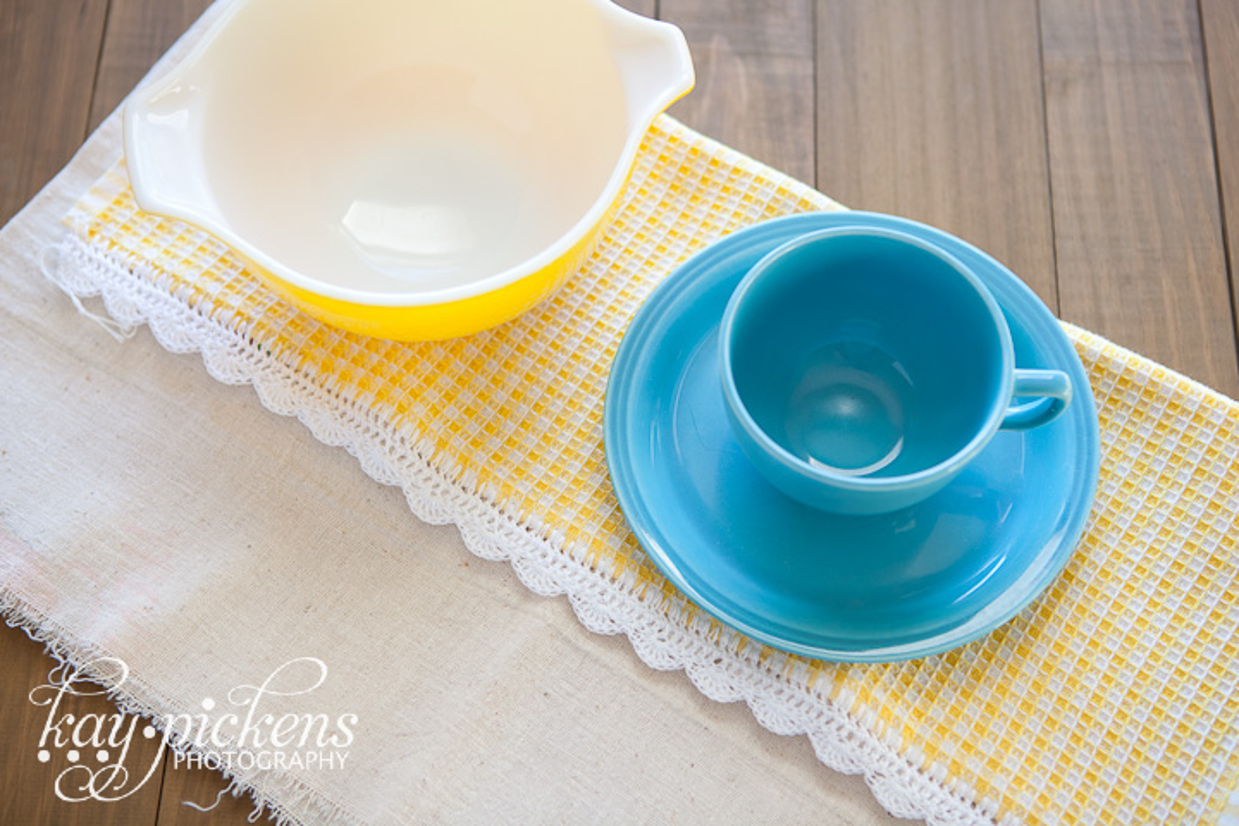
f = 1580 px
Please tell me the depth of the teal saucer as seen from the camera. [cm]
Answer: From where the picture was taken, the teal saucer is about 48.3 centimeters away.
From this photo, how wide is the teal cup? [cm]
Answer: Measured across, the teal cup comes to 8.9 centimeters.
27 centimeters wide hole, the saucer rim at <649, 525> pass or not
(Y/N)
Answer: Y
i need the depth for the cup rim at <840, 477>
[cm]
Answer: The camera's distance to the cup rim at <840, 477> comes out to 44.4 centimeters.
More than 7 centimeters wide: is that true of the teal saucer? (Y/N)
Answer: Y
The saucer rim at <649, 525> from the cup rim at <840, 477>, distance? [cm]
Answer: The distance separating the saucer rim at <649, 525> and the cup rim at <840, 477> is roughly 7.1 centimeters.
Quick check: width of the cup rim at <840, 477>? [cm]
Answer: Width-wise, the cup rim at <840, 477> comes in at 8.3 centimeters.
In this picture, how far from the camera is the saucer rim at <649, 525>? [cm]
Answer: The distance between the lens and the saucer rim at <649, 525> is 48.8 centimeters.
